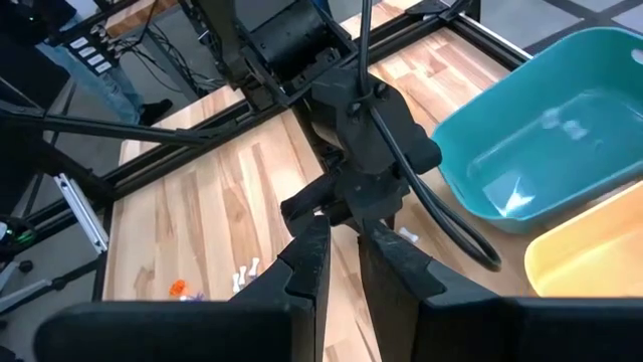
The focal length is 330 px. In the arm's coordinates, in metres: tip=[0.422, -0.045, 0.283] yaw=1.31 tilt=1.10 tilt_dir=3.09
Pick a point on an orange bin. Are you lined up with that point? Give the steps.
Orange bin: at (584, 259)
Going straight down, the gripper lands: below the picture
Error right in the picture ≈ 0.159 m
Error up in the picture ≈ 0.086 m
Picture right, in the arm's axes = (cos(yaw), sin(yaw)) = (cos(1.31), sin(1.31)) = (0.258, 0.966)
Picture up, in the arm's axes = (-sin(yaw), cos(yaw)) = (-0.966, 0.258)
Move = error right × picture right + error up × picture up = 0.159 × (0.258, 0.966) + 0.086 × (-0.966, 0.258) = (-0.042, 0.176) m
New position = tip + move = (0.422, -0.045) + (-0.042, 0.176) = (0.380, 0.131) m
Length of the move = √((-0.042)² + 0.176²) = 0.181 m
Lined up (within 0.02 m)? 0.181 ≥ 0.02, so no
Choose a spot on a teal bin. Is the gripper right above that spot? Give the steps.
Teal bin: at (541, 142)
Going straight down, the gripper lands: below the picture
Error right in the picture ≈ 0.180 m
Error up in the picture ≈ 0.238 m
Picture right, in the arm's axes = (cos(yaw), sin(yaw)) = (cos(1.31), sin(1.31)) = (0.258, 0.966)
Picture up, in the arm's axes = (-sin(yaw), cos(yaw)) = (-0.966, 0.258)
Move = error right × picture right + error up × picture up = 0.180 × (0.258, 0.966) + 0.238 × (-0.966, 0.258) = (-0.183, 0.235) m
New position = tip + move = (0.422, -0.045) + (-0.183, 0.235) = (0.239, 0.190) m
Length of the move = √((-0.183)² + 0.235²) = 0.298 m
Lined up (within 0.02 m)? 0.298 ≥ 0.02, so no
